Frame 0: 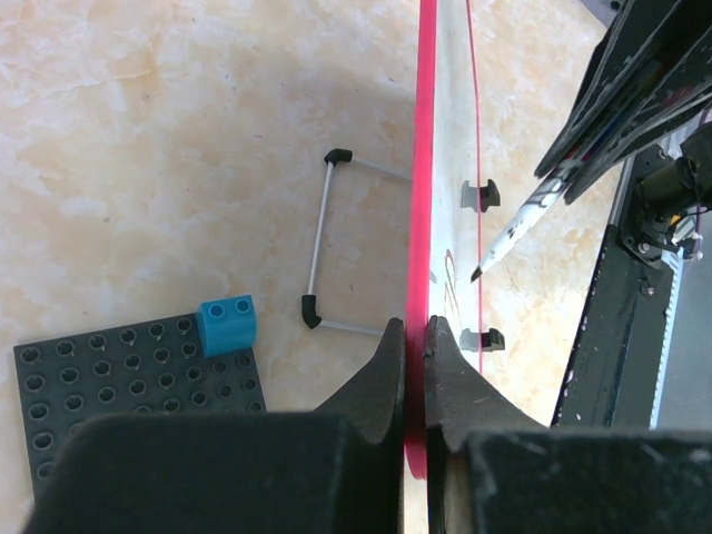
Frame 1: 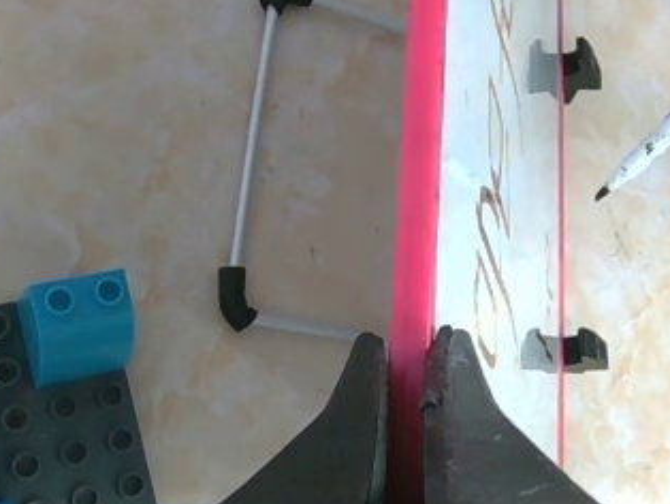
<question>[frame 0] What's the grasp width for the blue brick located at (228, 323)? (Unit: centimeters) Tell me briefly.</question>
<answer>The width of the blue brick located at (228, 323) is 3.4 centimetres.</answer>
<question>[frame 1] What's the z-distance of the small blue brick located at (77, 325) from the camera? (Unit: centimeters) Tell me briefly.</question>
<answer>In camera coordinates, the small blue brick located at (77, 325) has a depth of 30.0 centimetres.</answer>
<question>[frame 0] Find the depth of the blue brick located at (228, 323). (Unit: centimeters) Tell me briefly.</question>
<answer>The range from the camera to the blue brick located at (228, 323) is 29.9 centimetres.</answer>
